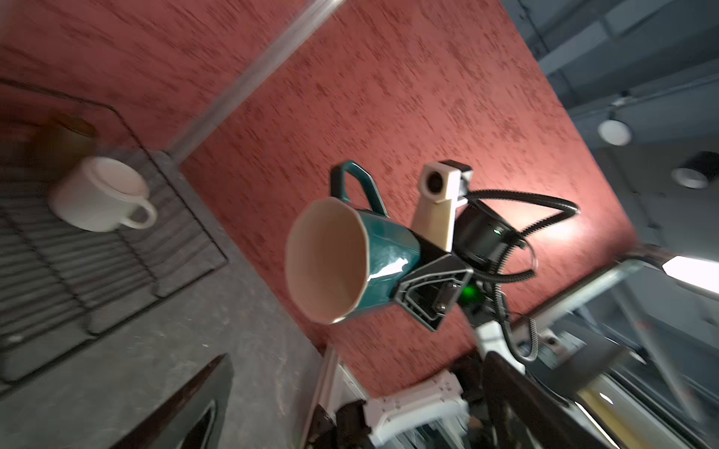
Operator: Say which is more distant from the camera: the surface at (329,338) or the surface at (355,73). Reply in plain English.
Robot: That's the surface at (329,338).
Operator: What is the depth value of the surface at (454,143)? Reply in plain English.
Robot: About 708 millimetres.
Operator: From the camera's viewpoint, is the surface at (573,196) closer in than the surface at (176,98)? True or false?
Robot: false
